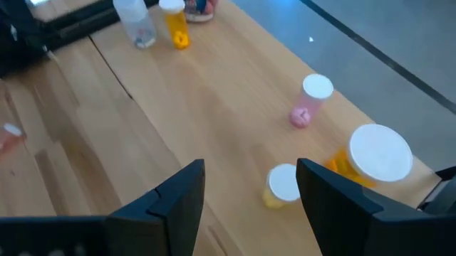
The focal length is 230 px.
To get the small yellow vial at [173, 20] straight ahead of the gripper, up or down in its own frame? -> up
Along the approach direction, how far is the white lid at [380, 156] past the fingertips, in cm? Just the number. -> 5.4
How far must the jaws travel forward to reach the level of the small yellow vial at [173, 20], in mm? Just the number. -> 194
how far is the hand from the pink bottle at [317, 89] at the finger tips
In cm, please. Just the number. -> 12.0
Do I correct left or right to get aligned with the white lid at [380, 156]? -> right
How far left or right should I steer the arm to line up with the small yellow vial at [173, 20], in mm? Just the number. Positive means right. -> -79
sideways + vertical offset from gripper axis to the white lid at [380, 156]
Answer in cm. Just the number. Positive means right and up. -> (9.7, -2.3)
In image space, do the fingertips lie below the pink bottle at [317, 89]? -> yes
